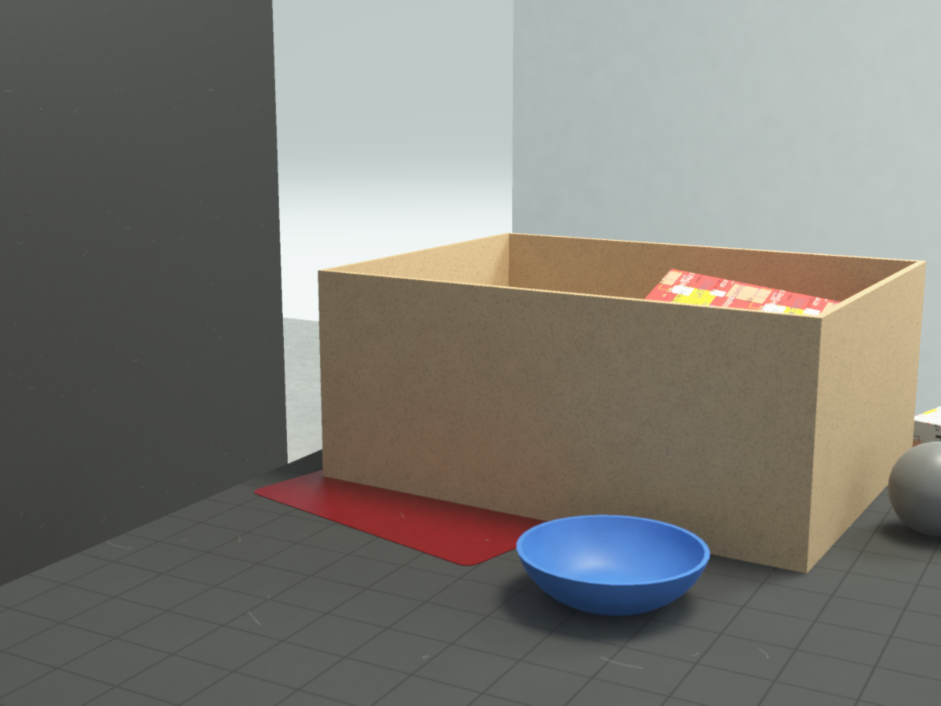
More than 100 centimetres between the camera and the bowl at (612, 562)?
no

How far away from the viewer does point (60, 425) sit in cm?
126.1

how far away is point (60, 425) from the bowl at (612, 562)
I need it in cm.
67.9

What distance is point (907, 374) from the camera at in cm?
101.6

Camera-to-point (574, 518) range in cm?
82.3

